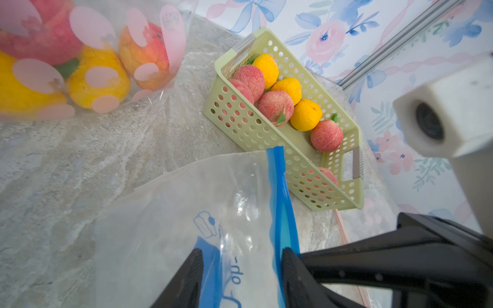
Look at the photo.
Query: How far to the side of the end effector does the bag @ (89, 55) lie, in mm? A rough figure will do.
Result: 116 left
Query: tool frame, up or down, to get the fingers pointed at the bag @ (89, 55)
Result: up
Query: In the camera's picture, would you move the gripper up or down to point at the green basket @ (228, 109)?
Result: up
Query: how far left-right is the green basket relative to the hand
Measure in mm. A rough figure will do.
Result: 20 left
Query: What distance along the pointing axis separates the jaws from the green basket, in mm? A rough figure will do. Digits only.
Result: 185
